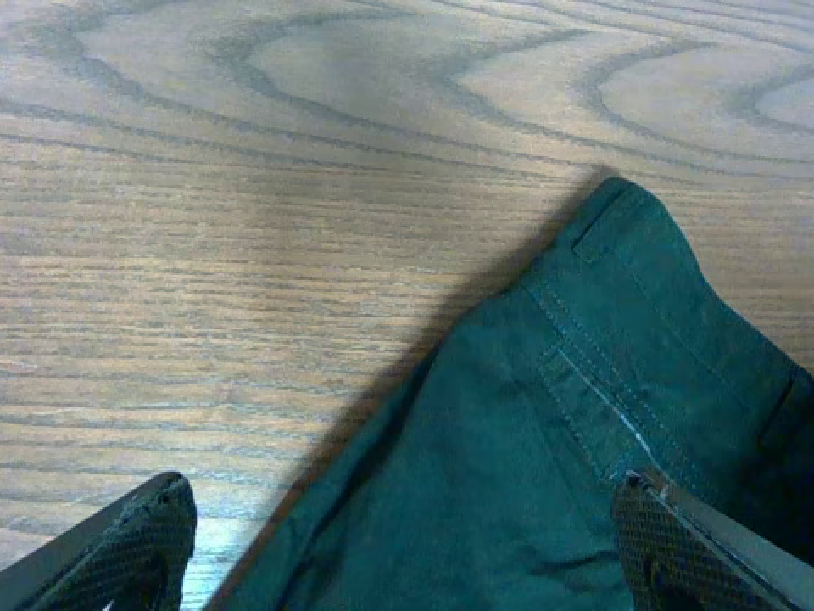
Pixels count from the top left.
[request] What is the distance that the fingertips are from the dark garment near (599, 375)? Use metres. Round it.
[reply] 0.22
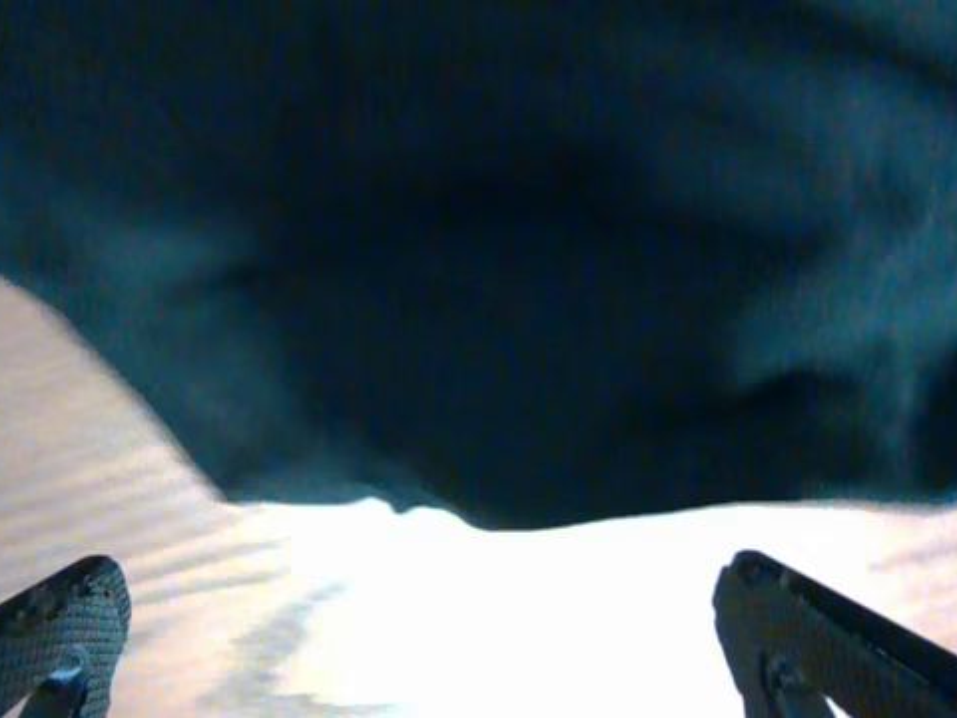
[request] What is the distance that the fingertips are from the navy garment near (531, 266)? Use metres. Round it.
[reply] 0.08
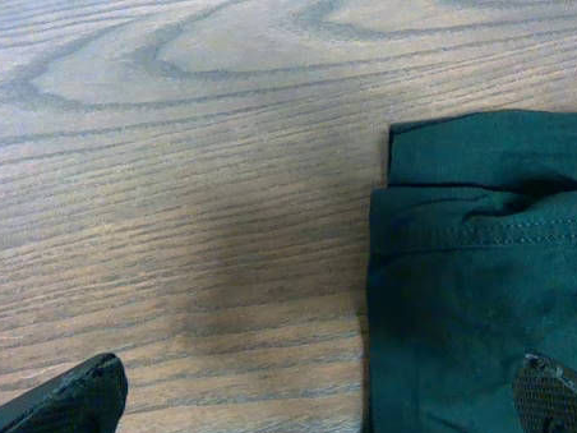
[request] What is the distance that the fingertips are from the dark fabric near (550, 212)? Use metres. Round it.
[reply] 0.17
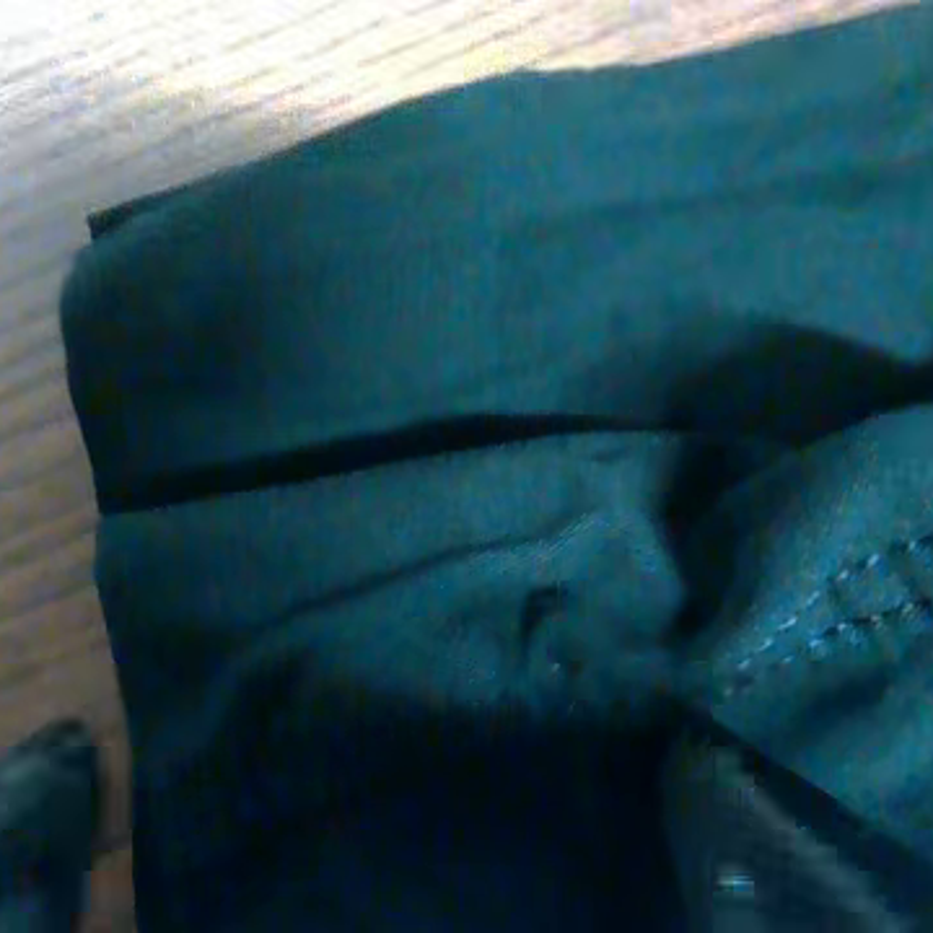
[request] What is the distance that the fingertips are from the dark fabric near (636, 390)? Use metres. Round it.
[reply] 0.06
